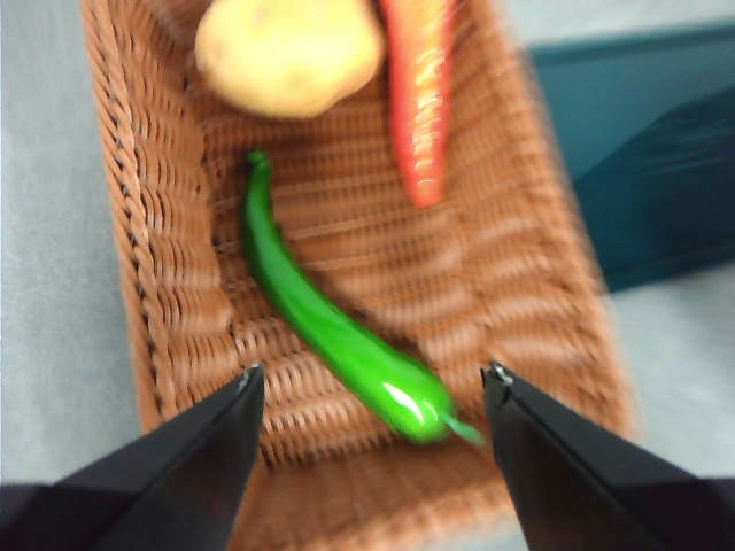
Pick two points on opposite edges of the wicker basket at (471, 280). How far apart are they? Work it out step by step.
Actual size ≈ 20.2 cm
Edges: (123, 290), (578, 227)
Apparent size = √((578 - 123)² + (290 - 227)²) = 459 px
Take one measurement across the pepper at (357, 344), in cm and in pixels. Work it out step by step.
Actual size ≈ 15.1 cm
Edges: (245, 199), (432, 441)
Apparent size = √((432 - 245)² + (441 - 199)²) = 306 px
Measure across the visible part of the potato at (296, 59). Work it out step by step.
Actual size ≈ 9.1 cm
Edges: (196, 59), (381, 59)
Apparent size = 381 - 196 = 185 px
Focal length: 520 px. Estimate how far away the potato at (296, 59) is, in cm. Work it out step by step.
Depth = focal length · actual size / apparent size = 520 · 9.1 / 185 = 25.6 cm
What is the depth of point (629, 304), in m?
0.307
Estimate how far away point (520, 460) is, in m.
0.109
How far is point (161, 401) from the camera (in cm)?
19.8
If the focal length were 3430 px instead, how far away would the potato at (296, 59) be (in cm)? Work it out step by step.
Depth = focal length · actual size / apparent size = 3430 · 9.1 / 185 = 168.7 cm
